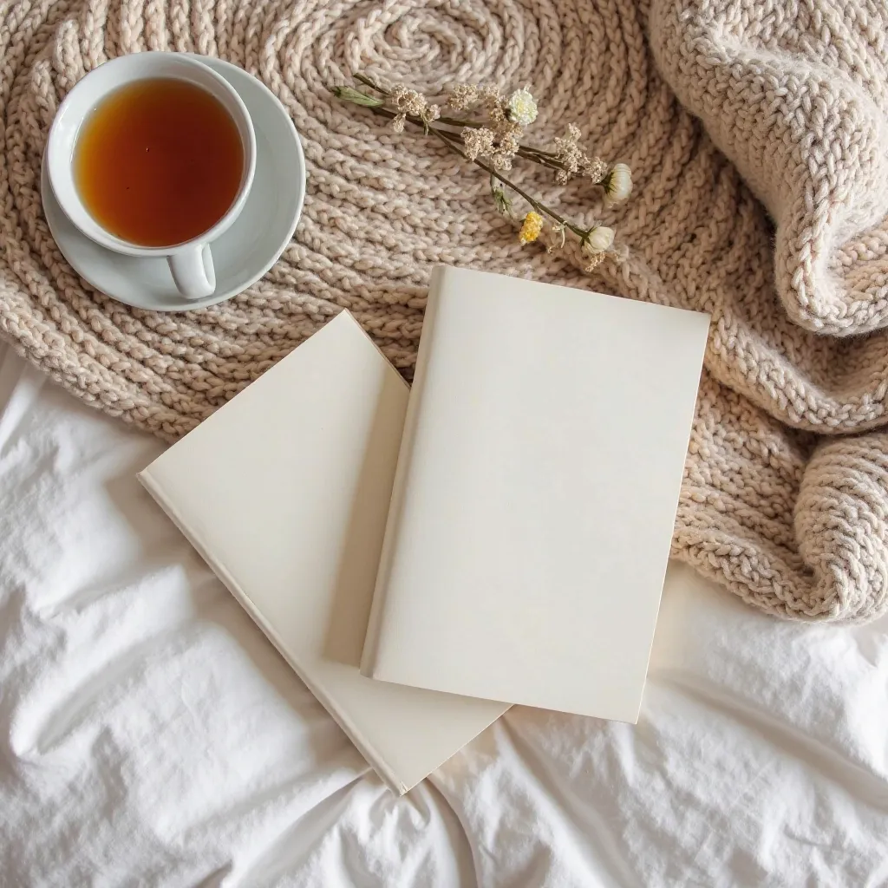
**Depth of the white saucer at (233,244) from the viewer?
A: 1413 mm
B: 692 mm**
B

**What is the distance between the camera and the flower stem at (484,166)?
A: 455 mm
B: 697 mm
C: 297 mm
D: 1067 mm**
B

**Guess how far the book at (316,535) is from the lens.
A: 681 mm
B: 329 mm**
A

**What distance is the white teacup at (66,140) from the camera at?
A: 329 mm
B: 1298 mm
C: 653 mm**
C

